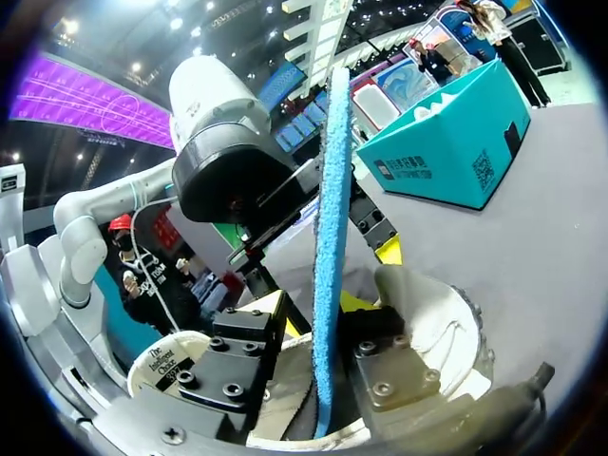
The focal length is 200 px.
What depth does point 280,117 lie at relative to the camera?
707.5 centimetres

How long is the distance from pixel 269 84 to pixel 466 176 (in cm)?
811.3

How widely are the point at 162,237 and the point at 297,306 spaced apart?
5.845 meters

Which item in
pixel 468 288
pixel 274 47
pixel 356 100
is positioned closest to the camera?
pixel 468 288

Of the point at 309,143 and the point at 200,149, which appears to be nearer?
the point at 200,149

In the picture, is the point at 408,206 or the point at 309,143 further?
the point at 309,143

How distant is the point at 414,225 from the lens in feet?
1.012

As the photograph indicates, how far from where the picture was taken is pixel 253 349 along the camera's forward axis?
0.063 m

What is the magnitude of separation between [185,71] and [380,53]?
9706mm

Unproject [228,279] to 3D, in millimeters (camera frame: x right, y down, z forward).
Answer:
(-1962, 1499, 4513)

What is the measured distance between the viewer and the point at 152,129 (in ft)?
14.902

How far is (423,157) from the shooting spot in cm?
25.7

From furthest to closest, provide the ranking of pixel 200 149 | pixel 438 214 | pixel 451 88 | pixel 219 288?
1. pixel 219 288
2. pixel 451 88
3. pixel 438 214
4. pixel 200 149

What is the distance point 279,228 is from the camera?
17.2 cm

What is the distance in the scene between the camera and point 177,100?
0.175 meters

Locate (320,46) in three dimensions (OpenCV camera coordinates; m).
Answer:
(0.472, -6.751, 5.731)

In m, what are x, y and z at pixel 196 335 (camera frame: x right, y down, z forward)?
(-0.075, 0.079, 0.103)

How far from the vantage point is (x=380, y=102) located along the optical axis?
643.2 cm

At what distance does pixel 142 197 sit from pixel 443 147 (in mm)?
691

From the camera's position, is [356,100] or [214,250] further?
[356,100]

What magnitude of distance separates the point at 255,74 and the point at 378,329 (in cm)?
788.5

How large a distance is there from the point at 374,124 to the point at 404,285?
784.4cm

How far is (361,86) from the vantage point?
6.547m
